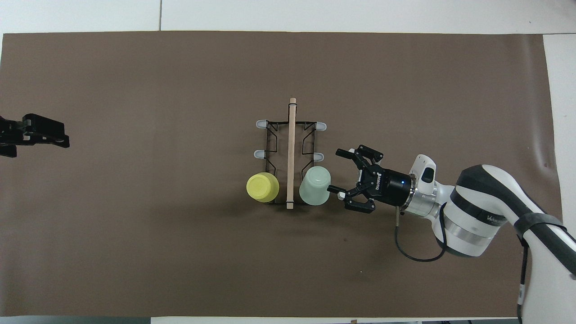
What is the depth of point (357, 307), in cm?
81.3
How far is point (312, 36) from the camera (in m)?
0.894
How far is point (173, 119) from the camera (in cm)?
87.5
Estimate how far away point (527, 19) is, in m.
0.911
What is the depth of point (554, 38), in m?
0.897
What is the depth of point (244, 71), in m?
0.888
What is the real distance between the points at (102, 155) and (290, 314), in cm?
67.2
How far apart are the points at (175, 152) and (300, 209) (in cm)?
38.2
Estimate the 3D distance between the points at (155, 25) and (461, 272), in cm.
110.2
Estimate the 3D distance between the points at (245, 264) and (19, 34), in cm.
94.8
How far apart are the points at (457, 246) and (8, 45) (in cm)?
127.9
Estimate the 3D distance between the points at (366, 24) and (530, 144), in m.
0.569
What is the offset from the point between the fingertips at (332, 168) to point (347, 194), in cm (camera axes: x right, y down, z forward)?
2.6, 5.3, -3.4
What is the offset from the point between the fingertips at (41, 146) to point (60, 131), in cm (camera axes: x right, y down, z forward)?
7.1, -2.1, -5.0
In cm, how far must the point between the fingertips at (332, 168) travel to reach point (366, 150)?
8.9
